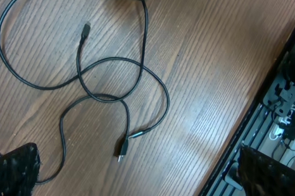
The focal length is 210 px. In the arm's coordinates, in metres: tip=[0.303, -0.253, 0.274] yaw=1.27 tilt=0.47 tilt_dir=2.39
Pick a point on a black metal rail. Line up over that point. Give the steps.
Black metal rail: pixel (254, 126)
Going straight down, the gripper lands at: (107, 95)
Offset right in the image: about 0.302 m
Offset up in the image: about -0.065 m
Image right, in the arm's axes = (cos(yaw), sin(yaw)) = (cos(1.27), sin(1.27)) = (0.296, 0.955)
Image up, in the arm's axes = (-sin(yaw), cos(yaw)) = (-0.955, 0.296)
Move = offset right * image right + offset up * image up = 0.302 * (0.296, 0.955) + (-0.065) * (-0.955, 0.296) = (0.151, 0.269) m
Target = tip + move = (0.303, -0.253) + (0.151, 0.269) = (0.454, 0.016) m
Distance to move = sqrt(0.151^2 + 0.269^2) = 0.308 m
Lined up to begin with (within 0.02 m)? 0.308 >= 0.02, so no
